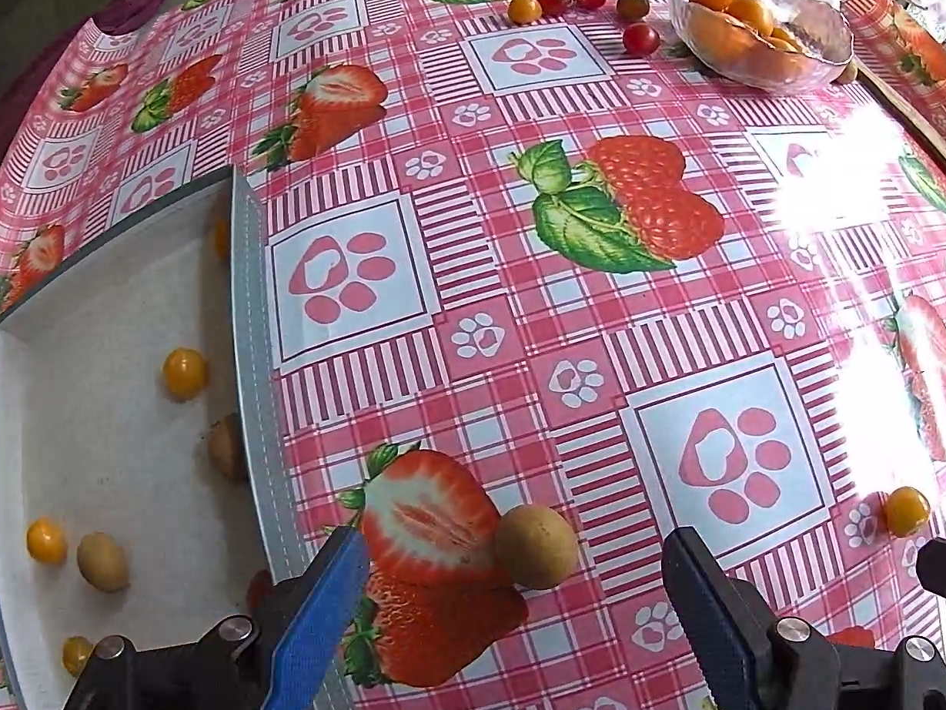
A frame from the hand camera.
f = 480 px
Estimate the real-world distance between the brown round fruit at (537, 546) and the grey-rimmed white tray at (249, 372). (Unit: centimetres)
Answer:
11 centimetres.
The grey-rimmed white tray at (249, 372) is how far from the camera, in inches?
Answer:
6 inches.
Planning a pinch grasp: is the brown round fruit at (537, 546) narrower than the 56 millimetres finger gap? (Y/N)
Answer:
Y.
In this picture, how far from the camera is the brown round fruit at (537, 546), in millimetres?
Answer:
135 millimetres.
